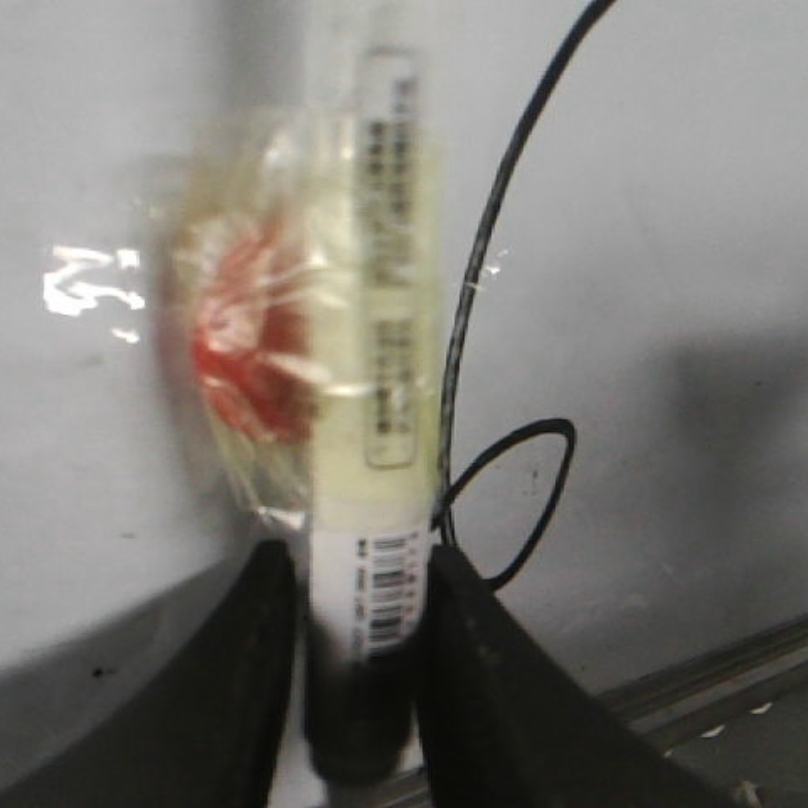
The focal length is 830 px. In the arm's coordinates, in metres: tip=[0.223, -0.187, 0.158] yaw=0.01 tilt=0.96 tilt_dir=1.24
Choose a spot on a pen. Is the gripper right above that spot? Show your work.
Pen: at (381, 337)
Where the gripper would land: (353, 606)
Error right in the image ≈ -0.015 m, ignoring height (the point only appears right of the landing spot because of the viewpoint)
Error up in the image ≈ 0.021 m
Image right, in the arm's axes = (cos(yaw), sin(yaw)) = (cos(0.01), sin(0.01)) = (1.000, 0.010)
Image up, in the arm's axes = (-sin(yaw), cos(yaw)) = (-0.010, 1.000)
Move = error right × image right + error up × image up = -0.015 × (1.000, 0.010) + 0.021 × (-0.010, 1.000) = (-0.015, 0.021) m
Goal = tip + move = (0.223, -0.187) + (-0.015, 0.021) = (0.208, -0.166) m
Length of the move = √((-0.015)² + 0.021²) = 0.026 m
Lined up (within 0.02 m)? 0.026 ≥ 0.02, so no
